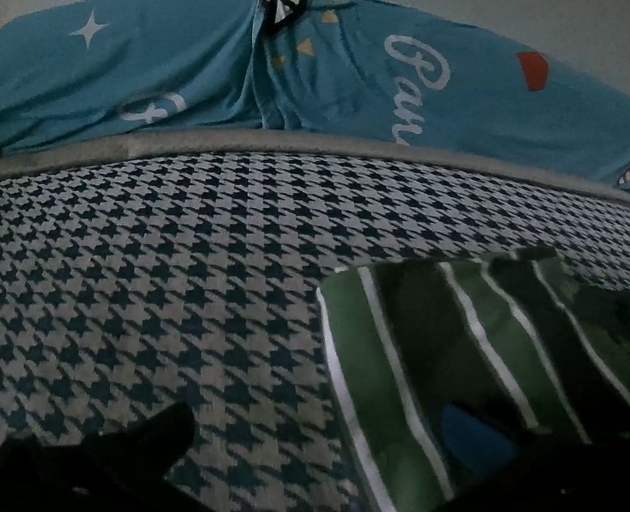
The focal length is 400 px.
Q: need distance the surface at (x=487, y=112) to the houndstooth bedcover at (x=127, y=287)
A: It comes to 448 mm.
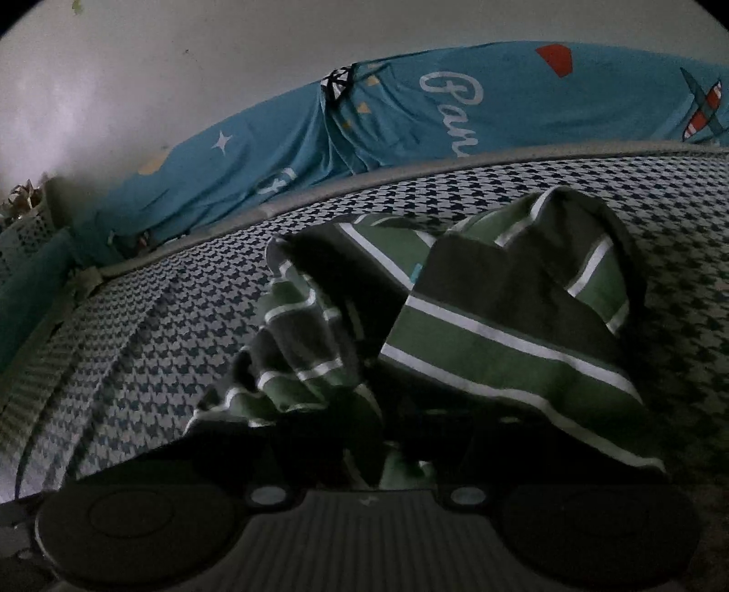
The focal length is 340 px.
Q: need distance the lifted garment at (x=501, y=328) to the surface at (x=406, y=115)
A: It comes to 373 mm.
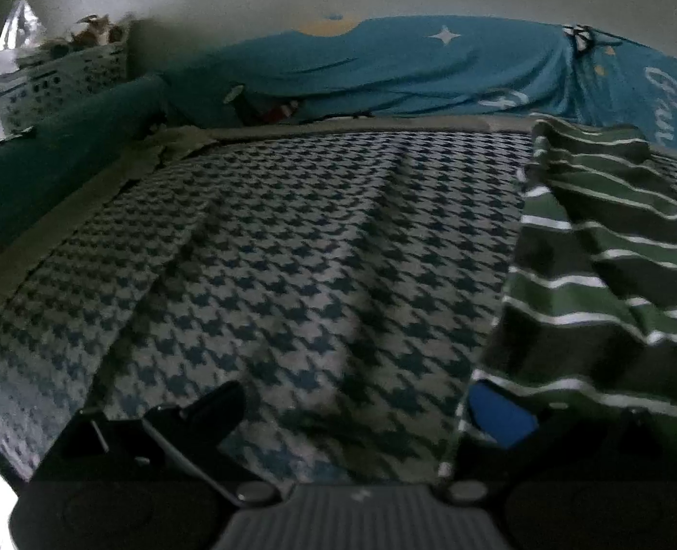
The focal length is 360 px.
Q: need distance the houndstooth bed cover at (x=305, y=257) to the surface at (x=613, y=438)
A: It comes to 221 mm.
